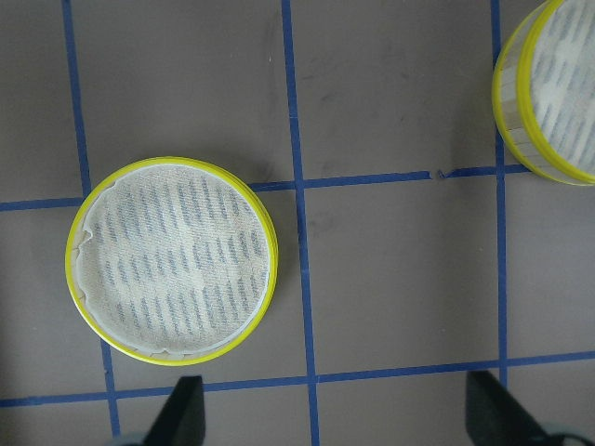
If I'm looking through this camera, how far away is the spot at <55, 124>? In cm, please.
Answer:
It's roughly 48.6 centimetres from the lens.
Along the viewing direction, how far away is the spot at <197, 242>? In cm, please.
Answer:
Maybe 46.5 centimetres.
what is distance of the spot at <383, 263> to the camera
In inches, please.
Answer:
Roughly 20.2 inches.
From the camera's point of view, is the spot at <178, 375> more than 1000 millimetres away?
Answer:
no
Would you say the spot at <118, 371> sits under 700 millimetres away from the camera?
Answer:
yes
